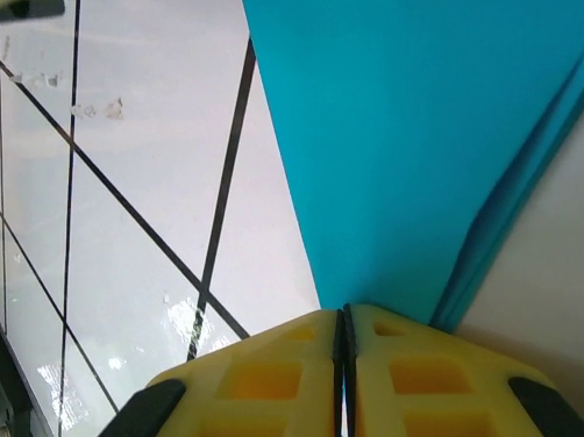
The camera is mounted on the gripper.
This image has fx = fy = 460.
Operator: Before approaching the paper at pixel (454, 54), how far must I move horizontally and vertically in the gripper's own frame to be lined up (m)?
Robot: right 0.017, up 0.055
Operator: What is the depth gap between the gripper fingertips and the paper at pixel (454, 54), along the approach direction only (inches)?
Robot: 0.2
